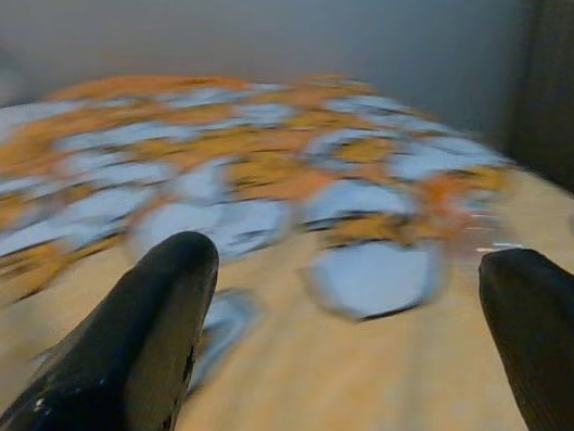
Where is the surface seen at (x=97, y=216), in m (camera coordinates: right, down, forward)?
(-0.221, 0.002, 0.528)

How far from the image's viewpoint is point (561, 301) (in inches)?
2.84

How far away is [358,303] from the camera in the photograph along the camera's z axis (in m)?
0.35

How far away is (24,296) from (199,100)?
712 mm

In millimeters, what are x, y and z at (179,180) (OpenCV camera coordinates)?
(-145, -46, 609)

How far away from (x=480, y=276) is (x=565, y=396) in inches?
1.54

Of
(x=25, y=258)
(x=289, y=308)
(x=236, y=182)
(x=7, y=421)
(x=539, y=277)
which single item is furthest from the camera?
(x=236, y=182)

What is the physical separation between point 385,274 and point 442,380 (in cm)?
11.3

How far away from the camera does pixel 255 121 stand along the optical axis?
0.86m

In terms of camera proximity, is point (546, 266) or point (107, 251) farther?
point (107, 251)

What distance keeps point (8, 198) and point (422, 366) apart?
1.850ft

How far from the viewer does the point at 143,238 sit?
1.550ft

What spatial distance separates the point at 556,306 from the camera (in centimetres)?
7.2

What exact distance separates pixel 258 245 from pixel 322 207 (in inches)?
3.83

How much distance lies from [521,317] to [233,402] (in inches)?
9.05

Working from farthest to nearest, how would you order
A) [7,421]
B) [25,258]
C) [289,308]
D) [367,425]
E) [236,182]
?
[236,182] → [25,258] → [289,308] → [367,425] → [7,421]

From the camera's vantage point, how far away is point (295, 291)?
1.198 feet

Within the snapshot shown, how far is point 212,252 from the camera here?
0.10 meters

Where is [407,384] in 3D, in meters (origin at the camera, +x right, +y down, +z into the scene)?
(0.077, 0.109, 0.280)

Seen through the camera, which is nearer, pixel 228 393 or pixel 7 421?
pixel 7 421

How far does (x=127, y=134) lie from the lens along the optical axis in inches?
33.15

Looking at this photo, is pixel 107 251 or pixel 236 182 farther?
pixel 236 182

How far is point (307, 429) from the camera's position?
258 mm
